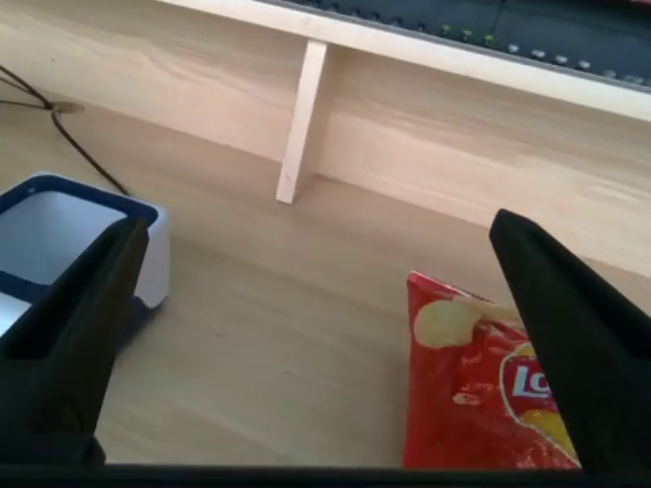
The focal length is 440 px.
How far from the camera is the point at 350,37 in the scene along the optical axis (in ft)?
1.17

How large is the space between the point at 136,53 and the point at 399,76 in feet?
1.03

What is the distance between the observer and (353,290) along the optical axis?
336 millimetres

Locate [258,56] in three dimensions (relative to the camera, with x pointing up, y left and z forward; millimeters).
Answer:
(203, 73, 472)

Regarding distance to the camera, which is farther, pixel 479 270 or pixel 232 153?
pixel 232 153

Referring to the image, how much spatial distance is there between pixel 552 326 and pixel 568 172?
1.328 ft

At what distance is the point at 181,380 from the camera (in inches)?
9.12

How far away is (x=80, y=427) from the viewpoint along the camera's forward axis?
78 mm

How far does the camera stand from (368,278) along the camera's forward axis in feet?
1.16

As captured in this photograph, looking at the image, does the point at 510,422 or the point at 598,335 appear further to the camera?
the point at 510,422

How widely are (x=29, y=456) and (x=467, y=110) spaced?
1.487ft

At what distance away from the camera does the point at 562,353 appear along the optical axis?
93 millimetres

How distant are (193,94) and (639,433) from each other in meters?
0.53

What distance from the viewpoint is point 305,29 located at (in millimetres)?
361

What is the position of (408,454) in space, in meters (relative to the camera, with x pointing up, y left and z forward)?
(-0.095, -0.037, 0.202)

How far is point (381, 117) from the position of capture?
46.8 centimetres

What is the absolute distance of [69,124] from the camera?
1.606 ft

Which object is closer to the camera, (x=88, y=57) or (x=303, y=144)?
(x=303, y=144)

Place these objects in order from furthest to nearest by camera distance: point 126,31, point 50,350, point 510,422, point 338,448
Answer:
point 126,31
point 338,448
point 510,422
point 50,350

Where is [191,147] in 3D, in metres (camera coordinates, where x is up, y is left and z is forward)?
(0.113, 0.156, 0.504)

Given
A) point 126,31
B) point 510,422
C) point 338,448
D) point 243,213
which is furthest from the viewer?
point 126,31

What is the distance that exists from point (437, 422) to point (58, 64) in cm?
61.5

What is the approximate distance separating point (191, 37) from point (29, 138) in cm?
20.6
